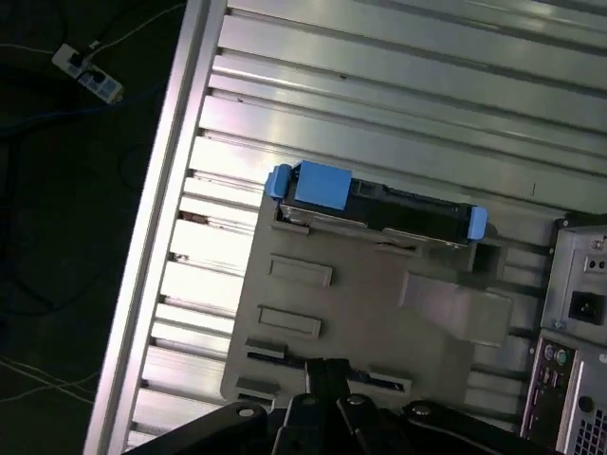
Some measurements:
Prompt: Can you tell how far pixel (340, 325) is from the camera (inches)? Digits only.
Response: 13.3

Prompt: Judging from the image, how far is pixel (51, 267) from pixel (125, 20) (inches)? Digits only.
Response: 32.3

Prompt: How far back from the lens is pixel (563, 312) (inches)? Digits only.
Response: 12.9

Prompt: Say the depth of pixel (521, 203). [inches] Digits only.
Response: 13.9

Prompt: Pixel (125, 20) vs pixel (137, 441): is the first one nearer the camera? Answer yes or no.
Response: no

Prompt: Find out if pixel (457, 330) is farther than 10 in from the camera
Answer yes or no.
Response: no

Prompt: How far is pixel (51, 267) from where the picture was taken (inches)? Digits only.
Response: 46.0

